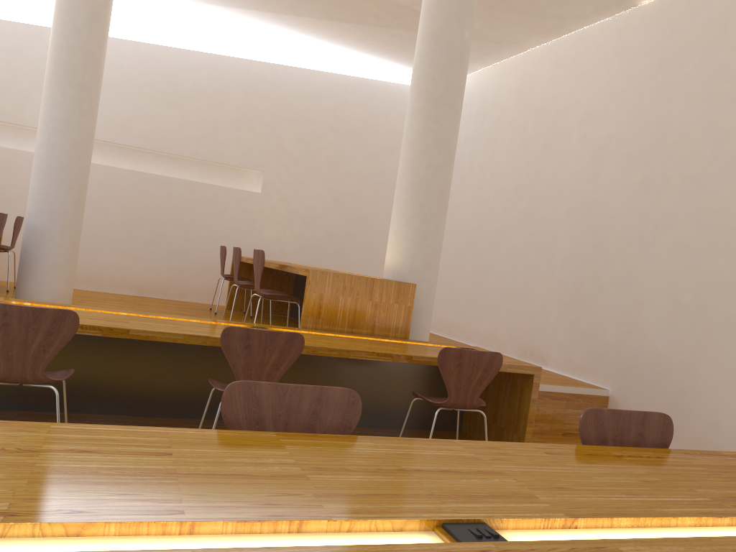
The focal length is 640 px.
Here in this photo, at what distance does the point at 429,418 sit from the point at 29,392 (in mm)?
2462

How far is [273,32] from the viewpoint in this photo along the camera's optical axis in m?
7.41

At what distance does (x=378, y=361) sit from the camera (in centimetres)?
421

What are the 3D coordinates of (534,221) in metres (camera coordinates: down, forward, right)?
(-0.53, 6.19, 1.61)

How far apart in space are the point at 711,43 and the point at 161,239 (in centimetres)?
562

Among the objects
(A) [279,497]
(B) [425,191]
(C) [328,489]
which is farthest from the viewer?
(B) [425,191]

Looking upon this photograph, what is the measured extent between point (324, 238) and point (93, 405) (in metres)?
4.56

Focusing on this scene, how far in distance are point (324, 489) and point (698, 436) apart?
3778 millimetres

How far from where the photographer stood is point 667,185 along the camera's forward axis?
15.4 feet

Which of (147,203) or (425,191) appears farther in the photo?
(147,203)

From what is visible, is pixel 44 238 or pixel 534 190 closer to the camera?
pixel 44 238

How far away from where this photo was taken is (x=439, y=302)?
779cm

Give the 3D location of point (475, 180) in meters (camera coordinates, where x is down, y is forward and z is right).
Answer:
(-1.10, 7.36, 1.24)

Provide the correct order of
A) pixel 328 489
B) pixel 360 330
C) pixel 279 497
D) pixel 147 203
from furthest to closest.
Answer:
pixel 147 203, pixel 360 330, pixel 328 489, pixel 279 497

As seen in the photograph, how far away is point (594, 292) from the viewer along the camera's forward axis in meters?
5.28

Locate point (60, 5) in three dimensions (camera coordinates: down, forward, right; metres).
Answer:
(-2.16, 5.09, -2.46)

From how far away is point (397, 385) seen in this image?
4.27 meters

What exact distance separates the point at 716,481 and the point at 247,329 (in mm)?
1905

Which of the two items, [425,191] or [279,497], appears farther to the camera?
[425,191]

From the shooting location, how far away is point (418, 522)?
114 centimetres

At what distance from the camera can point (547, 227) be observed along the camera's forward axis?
19.6 ft

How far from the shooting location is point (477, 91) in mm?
7590

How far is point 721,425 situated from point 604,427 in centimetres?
252
